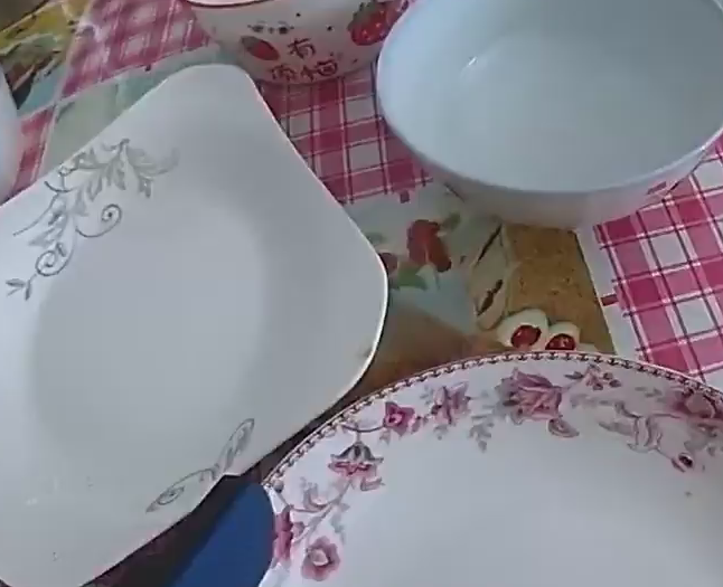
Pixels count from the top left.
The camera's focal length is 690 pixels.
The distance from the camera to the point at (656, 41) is 8.2 inches.
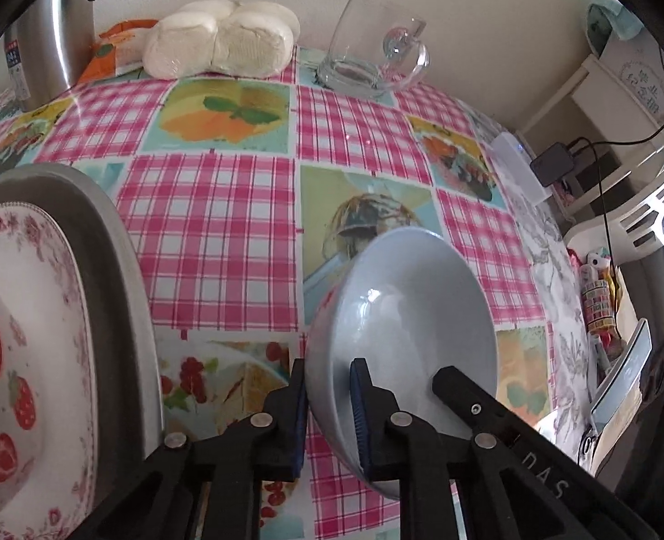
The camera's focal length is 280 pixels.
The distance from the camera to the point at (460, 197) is 9.5 inches.
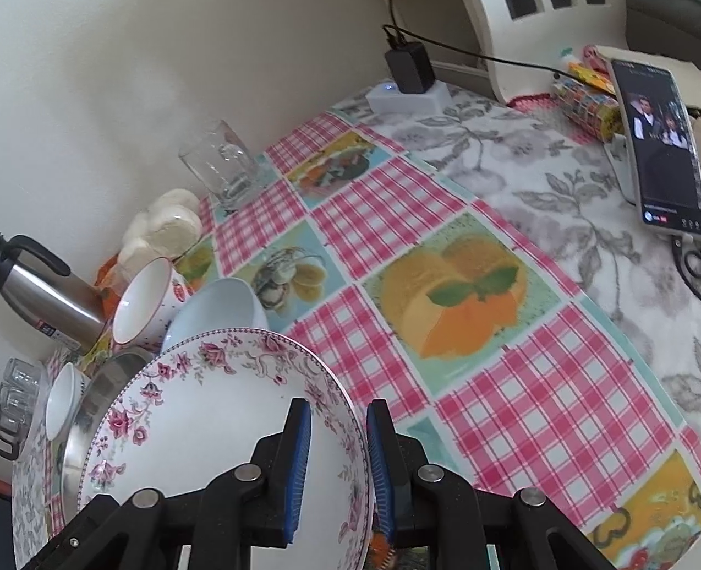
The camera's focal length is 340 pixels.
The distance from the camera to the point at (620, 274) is 7.5 inches.
